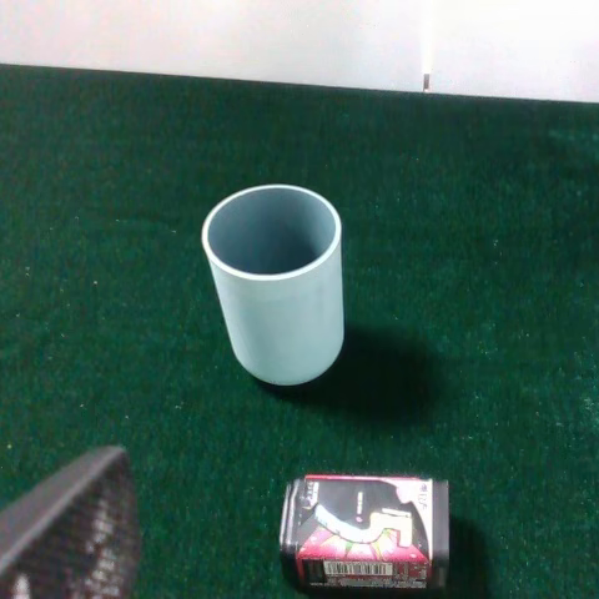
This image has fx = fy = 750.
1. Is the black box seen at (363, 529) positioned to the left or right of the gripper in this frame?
left
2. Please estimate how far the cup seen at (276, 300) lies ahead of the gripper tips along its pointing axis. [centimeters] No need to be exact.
~25 centimeters
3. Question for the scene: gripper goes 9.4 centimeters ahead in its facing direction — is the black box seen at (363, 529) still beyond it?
yes
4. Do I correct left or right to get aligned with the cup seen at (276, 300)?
left
